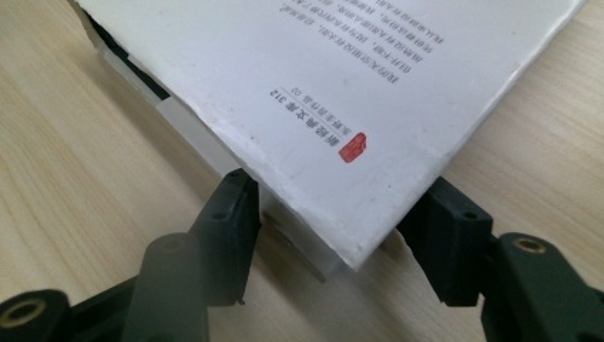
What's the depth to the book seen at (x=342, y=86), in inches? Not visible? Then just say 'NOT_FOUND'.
Looking through the camera, the book seen at (x=342, y=86) is about 3.0 inches away.
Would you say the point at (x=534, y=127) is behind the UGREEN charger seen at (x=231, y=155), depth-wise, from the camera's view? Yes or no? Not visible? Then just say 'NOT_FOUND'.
NOT_FOUND
